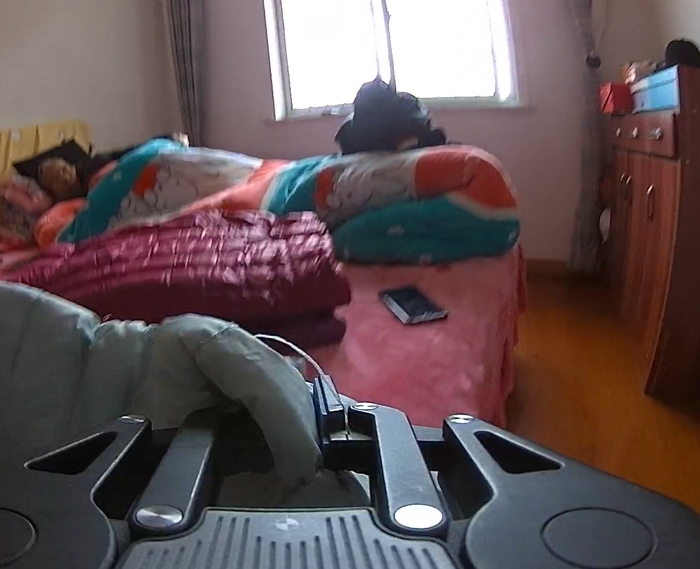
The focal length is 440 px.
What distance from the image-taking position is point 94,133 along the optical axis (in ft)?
7.12

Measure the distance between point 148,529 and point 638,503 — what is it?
0.08m

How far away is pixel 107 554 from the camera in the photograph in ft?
0.14

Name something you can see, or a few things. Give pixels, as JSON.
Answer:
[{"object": "wooden cabinet", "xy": [674, 226]}, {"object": "phone", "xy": [411, 304]}]

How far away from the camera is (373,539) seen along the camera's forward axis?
55 millimetres

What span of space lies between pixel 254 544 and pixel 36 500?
0.04 meters

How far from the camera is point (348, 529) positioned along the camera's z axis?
57 mm

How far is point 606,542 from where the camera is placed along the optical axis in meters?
0.05

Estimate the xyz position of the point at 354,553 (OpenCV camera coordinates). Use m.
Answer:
(0.001, 0.037, 0.052)

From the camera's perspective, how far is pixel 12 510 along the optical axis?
4.6 centimetres

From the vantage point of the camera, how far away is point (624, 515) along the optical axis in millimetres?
53

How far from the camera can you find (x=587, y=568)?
4.4 cm

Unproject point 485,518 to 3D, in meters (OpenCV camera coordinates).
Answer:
(0.021, 0.035, 0.058)
